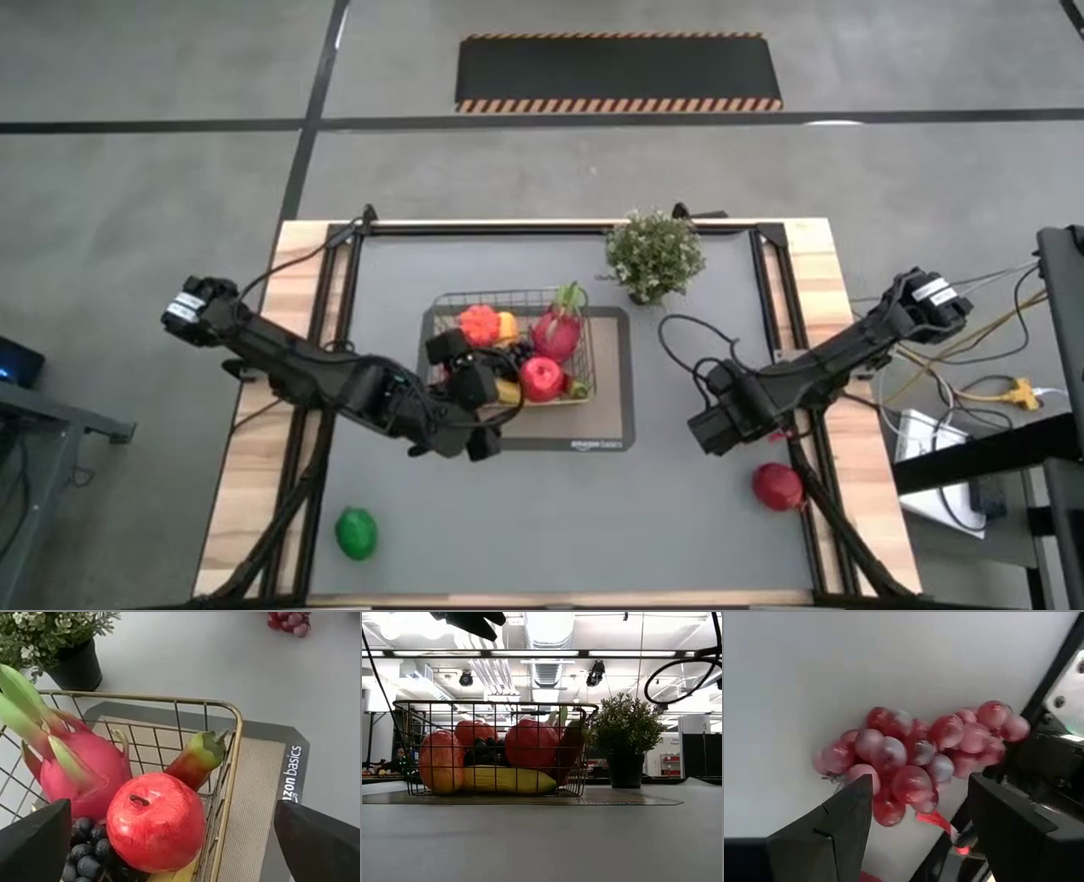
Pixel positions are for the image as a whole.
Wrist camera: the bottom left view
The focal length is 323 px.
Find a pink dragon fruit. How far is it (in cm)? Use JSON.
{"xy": [77, 769], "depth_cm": 27.3}
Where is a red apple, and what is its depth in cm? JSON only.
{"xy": [156, 821], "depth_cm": 23.5}
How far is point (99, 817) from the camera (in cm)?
29.7
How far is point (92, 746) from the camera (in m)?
0.30
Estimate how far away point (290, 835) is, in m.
0.10
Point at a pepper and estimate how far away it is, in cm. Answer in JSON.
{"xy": [197, 758], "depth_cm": 26.4}
